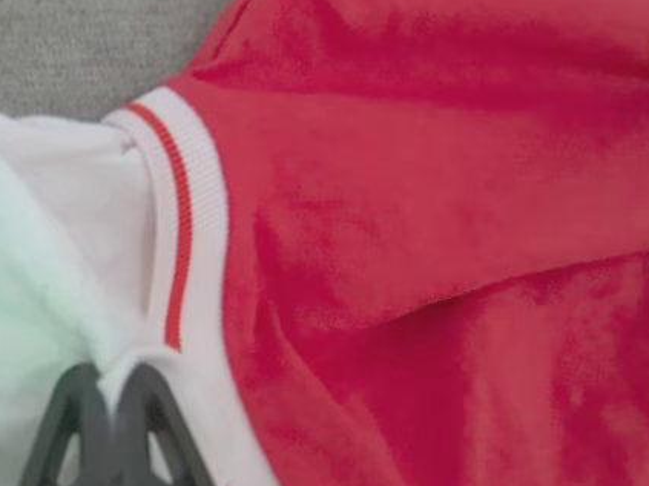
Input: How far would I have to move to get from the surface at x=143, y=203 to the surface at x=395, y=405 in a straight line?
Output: 6.7 centimeters
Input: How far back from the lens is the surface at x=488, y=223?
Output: 17.8 centimeters
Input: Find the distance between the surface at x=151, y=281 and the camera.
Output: 12.5 centimeters
